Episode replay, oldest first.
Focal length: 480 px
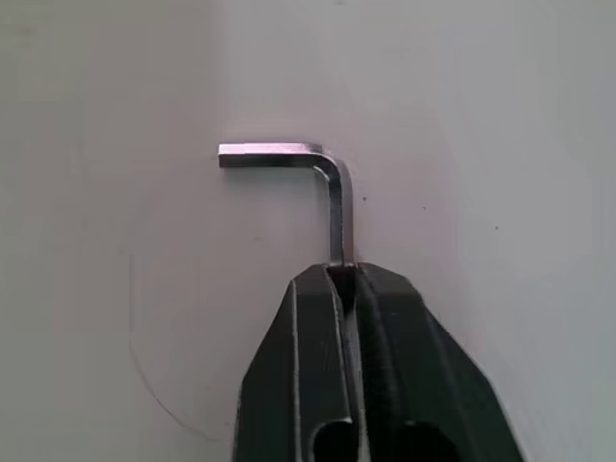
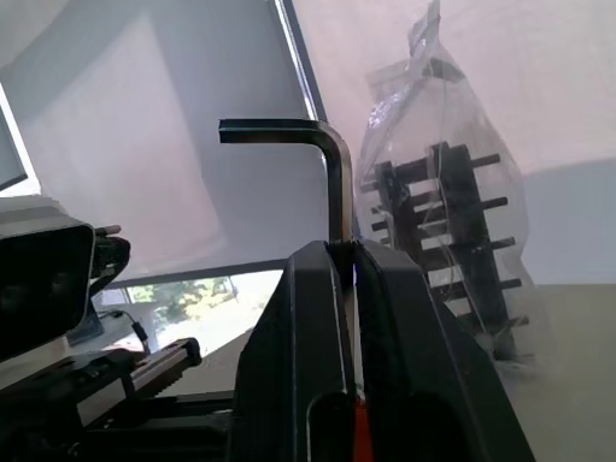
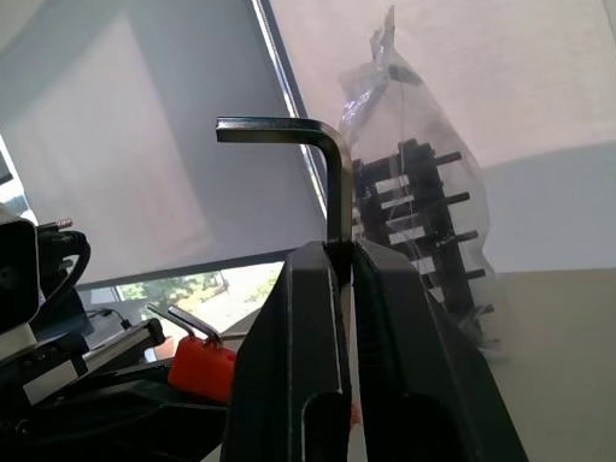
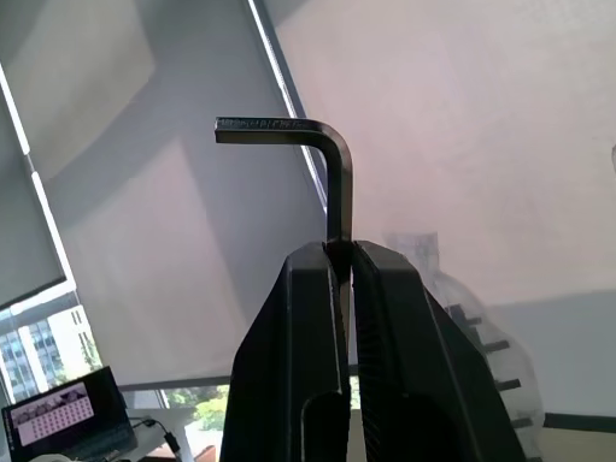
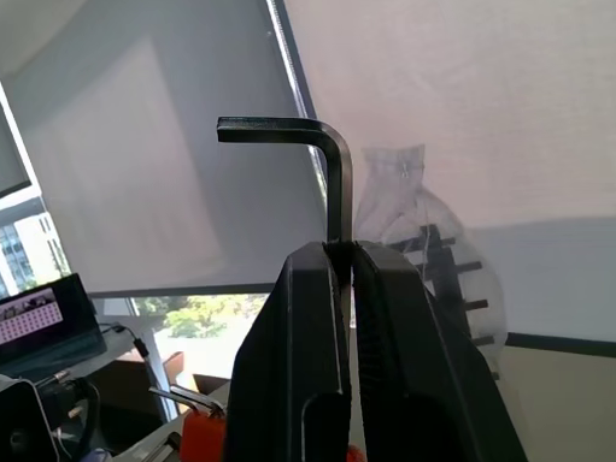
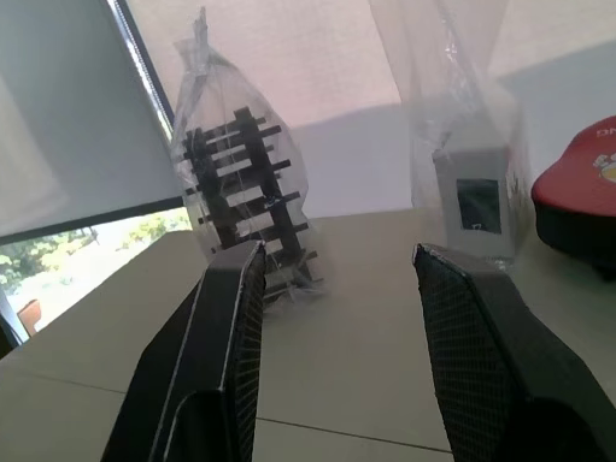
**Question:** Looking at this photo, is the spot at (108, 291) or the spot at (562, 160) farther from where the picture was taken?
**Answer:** the spot at (108, 291)

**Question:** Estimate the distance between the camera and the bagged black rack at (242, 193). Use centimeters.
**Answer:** 52.9 cm

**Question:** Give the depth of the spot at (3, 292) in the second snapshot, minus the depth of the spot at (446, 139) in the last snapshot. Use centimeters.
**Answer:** -36.0 cm

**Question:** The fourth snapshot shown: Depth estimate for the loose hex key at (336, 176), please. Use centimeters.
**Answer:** 10.5 cm

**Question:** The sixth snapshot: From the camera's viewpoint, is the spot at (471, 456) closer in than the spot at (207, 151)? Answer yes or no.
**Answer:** yes

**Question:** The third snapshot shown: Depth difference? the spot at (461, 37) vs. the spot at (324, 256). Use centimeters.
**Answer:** 69.7 cm

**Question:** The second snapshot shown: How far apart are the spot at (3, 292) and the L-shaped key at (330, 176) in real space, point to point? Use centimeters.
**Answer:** 9.0 cm

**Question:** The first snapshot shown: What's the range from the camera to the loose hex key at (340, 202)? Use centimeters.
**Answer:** 10.5 cm

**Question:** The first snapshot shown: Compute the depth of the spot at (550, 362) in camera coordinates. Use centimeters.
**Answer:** 10.7 cm

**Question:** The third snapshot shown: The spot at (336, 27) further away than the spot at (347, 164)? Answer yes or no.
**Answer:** yes

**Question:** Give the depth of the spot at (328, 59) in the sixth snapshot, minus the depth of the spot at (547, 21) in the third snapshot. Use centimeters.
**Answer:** 13.6 cm

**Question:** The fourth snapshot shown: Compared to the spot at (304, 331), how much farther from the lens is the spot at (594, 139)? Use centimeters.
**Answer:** 65.2 cm

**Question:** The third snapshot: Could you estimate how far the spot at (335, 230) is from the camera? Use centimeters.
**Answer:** 10.5 cm

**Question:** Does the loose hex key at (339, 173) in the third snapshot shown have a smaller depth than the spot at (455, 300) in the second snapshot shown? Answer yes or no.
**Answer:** yes

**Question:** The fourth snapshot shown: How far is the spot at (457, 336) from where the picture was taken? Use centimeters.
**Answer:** 7.1 cm

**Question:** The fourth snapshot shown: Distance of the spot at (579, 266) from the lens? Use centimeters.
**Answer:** 76.6 cm

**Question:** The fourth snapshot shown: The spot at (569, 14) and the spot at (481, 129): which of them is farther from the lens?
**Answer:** the spot at (481, 129)

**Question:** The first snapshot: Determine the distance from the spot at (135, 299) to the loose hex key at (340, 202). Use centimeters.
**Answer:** 4.9 cm

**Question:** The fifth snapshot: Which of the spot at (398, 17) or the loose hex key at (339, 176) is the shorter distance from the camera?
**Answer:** the loose hex key at (339, 176)

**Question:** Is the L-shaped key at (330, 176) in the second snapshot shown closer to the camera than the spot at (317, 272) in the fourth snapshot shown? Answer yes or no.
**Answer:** no

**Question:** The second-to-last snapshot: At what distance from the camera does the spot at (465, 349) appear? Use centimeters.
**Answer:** 6.8 cm

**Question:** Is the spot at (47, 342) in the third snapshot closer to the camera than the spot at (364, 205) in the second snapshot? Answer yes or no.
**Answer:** yes

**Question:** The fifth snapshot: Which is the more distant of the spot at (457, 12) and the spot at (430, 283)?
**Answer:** the spot at (457, 12)

